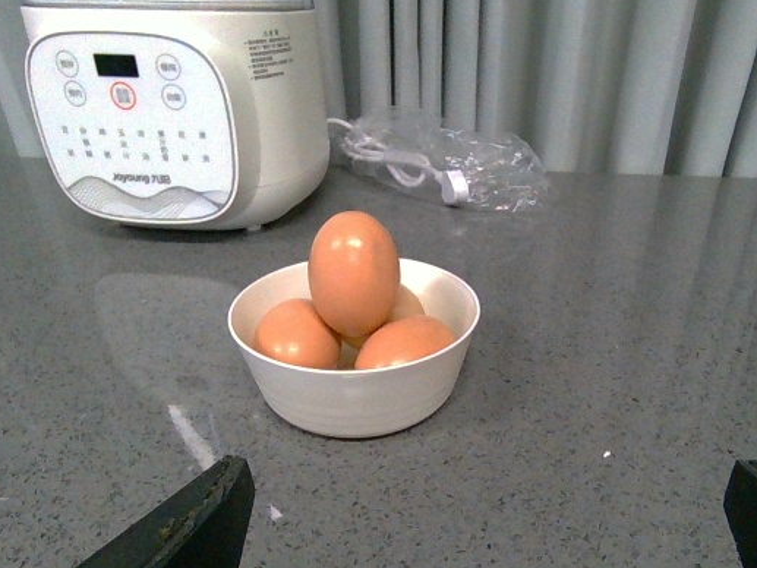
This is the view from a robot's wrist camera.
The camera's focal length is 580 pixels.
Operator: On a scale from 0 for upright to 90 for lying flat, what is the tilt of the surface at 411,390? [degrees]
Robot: 16 deg.
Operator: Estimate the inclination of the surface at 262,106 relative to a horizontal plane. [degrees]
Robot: 88 deg.
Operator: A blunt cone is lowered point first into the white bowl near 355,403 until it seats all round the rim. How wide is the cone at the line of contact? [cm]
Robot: 11 centimetres.
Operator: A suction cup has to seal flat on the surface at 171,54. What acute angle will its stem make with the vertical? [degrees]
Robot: 89 deg.
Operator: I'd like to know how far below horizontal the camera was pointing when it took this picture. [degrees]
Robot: 25 deg.
